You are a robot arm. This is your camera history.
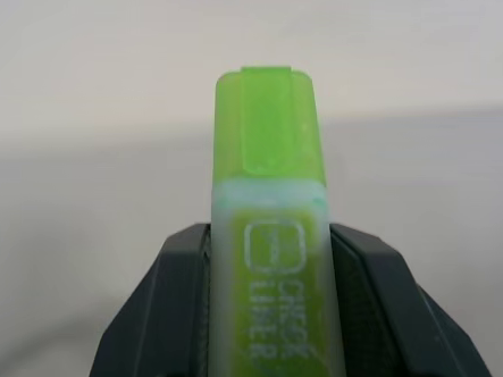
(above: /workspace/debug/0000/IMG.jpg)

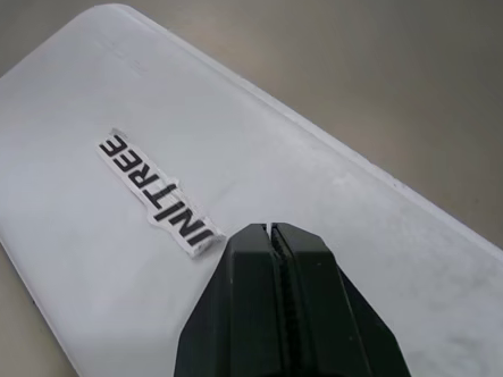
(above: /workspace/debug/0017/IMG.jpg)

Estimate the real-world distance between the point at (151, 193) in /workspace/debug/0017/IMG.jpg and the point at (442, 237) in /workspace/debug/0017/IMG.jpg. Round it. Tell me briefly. Roughly 7 cm.
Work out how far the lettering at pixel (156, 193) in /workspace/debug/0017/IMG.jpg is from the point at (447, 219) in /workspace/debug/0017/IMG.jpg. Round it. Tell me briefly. approx 7 cm
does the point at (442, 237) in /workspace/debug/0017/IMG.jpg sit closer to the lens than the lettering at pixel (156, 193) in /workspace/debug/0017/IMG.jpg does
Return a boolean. true
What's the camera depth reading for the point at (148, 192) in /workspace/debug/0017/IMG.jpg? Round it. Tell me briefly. About 12 cm from the camera.
